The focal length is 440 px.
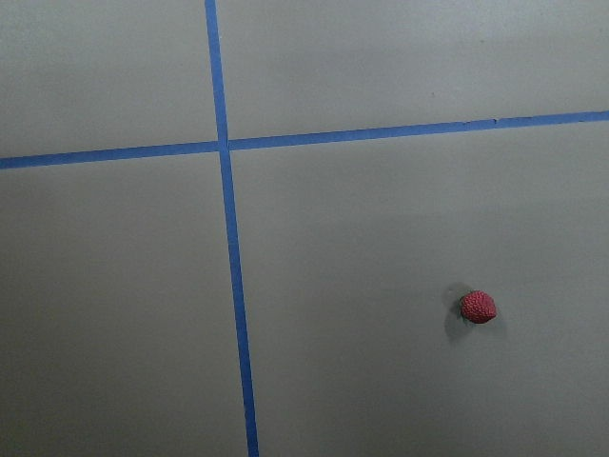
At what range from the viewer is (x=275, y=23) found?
1.377 feet

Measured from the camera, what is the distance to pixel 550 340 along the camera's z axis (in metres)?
0.442

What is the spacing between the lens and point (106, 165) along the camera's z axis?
412 millimetres

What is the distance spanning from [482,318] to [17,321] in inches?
16.96

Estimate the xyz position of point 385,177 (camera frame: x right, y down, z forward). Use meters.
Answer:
(0.078, -0.052, 0.429)

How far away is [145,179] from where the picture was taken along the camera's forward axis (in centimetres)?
41.4

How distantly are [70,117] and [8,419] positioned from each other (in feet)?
0.943

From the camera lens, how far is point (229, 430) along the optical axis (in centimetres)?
42.3

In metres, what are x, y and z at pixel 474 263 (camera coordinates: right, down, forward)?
(0.167, 0.032, 0.436)

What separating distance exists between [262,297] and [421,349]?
164 millimetres

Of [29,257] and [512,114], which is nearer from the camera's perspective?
[29,257]

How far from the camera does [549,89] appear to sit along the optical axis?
0.438m

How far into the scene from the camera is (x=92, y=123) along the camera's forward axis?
16.18 inches

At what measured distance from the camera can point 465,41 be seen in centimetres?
43.1

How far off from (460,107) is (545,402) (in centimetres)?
30.7

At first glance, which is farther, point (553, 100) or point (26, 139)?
point (553, 100)

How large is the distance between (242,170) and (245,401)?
0.220 m

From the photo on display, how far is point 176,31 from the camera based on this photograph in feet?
1.359

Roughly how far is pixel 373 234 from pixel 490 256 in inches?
4.69

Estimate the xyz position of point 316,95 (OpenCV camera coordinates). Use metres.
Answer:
(0.011, -0.129, 0.423)
